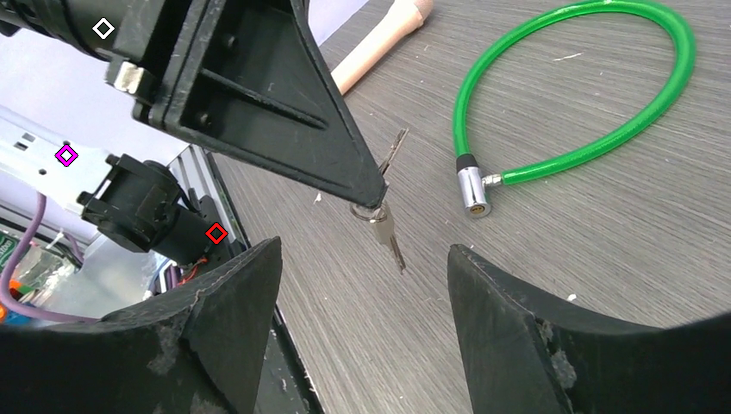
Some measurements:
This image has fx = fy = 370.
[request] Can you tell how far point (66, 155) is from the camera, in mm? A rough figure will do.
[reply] 357
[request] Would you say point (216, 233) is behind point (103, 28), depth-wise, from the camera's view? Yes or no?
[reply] Yes.
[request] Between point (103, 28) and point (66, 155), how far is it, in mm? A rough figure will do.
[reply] 290
